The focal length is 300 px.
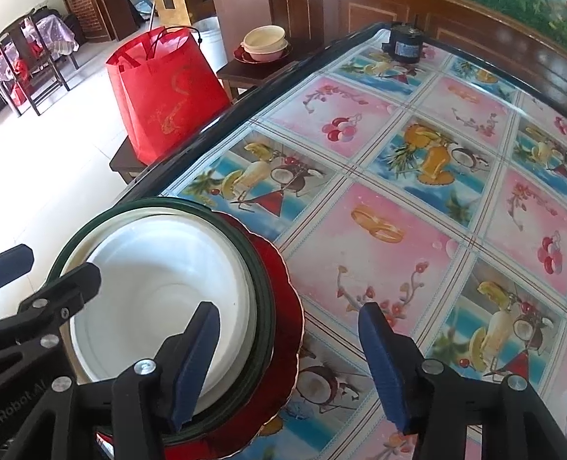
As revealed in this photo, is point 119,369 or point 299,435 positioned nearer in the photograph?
point 119,369

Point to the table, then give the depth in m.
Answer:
(389, 210), 0.281 m

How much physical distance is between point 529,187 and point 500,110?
0.517 ft

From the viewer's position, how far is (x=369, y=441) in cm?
18.1

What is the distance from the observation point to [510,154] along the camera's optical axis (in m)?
0.308

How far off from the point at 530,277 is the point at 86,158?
1.977 meters

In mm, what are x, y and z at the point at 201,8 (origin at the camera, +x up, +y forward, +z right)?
(1497, 1599, -565)

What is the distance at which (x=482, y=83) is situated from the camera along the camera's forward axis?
0.390 metres

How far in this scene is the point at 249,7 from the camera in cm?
118.5

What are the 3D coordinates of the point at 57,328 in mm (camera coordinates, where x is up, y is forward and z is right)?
(-37, 86, -85)

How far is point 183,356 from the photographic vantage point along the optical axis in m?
0.083

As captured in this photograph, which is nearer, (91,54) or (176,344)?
(176,344)

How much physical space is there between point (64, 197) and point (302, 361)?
171.8 centimetres

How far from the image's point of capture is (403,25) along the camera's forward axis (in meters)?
0.401

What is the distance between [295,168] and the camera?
12.51 inches

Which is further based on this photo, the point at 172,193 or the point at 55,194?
the point at 55,194

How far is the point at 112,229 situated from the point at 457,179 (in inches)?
13.26

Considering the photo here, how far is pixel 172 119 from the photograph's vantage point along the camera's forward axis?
1.954ft
